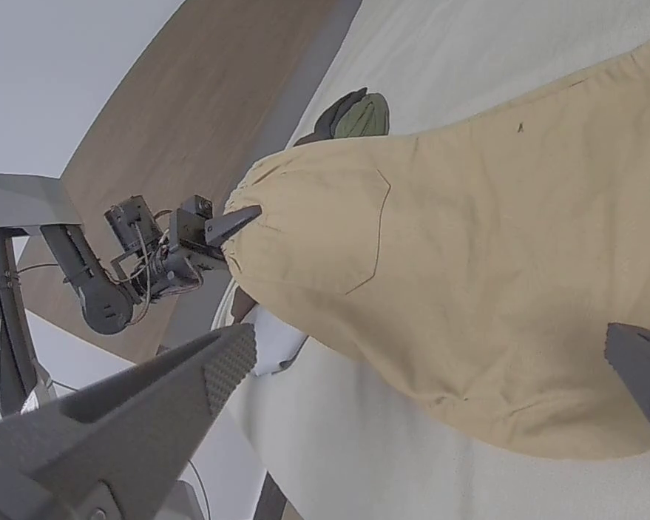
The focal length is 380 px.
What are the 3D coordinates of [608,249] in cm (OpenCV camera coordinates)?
(16.8, 0.4, 19.5)

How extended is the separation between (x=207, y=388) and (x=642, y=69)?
29.6 centimetres

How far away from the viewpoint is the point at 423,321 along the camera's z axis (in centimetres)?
29.8

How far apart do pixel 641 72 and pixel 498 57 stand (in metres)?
0.206

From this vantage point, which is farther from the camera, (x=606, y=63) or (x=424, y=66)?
(x=424, y=66)

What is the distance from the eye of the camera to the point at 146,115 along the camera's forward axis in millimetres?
965

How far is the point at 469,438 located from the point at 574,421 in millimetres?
88

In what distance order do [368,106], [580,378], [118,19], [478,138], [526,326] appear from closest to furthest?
[580,378], [526,326], [478,138], [368,106], [118,19]

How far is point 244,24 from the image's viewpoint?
1.043 metres

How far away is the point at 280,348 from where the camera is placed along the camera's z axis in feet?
1.777

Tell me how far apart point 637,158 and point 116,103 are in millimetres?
1125

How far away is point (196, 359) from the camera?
0.284ft

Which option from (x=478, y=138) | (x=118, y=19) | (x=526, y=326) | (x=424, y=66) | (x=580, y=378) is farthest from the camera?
(x=118, y=19)

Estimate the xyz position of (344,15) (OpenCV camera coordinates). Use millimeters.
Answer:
(35, -845, 1181)

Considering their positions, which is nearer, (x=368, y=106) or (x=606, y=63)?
(x=606, y=63)

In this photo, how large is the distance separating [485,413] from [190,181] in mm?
941

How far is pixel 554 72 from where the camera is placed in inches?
10.61

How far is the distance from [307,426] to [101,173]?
821 mm

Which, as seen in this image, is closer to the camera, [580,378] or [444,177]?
[580,378]

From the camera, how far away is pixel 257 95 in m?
1.066

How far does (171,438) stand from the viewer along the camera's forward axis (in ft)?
0.257

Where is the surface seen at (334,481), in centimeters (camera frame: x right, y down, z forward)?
(0.0, 21.7, 37.6)

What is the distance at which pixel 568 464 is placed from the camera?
0.188 metres
